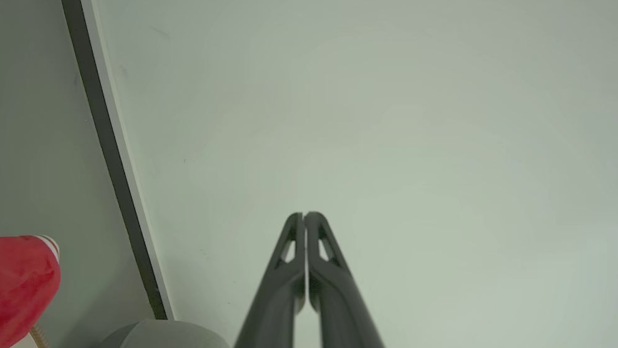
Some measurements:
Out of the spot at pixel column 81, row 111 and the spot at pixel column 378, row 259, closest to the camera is the spot at pixel column 81, row 111.
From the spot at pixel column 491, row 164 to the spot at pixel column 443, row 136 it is 14.8 centimeters.
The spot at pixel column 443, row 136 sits 71.5 centimeters from the camera.
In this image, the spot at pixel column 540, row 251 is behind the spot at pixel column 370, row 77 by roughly 17.3 centimeters.
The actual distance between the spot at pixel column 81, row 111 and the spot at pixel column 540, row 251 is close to 122.0 centimeters.
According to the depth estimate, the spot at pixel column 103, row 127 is 69.4 centimeters from the camera.
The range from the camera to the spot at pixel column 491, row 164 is 74.2 centimeters.
